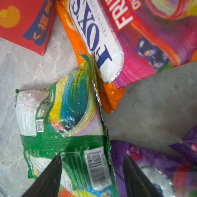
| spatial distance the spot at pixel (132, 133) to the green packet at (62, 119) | 3.2 inches |
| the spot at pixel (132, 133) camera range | 5.1 inches |
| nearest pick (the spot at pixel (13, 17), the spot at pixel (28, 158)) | The spot at pixel (13, 17) |
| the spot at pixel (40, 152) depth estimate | 4.4 inches |
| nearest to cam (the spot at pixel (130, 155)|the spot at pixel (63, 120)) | The spot at pixel (63, 120) |
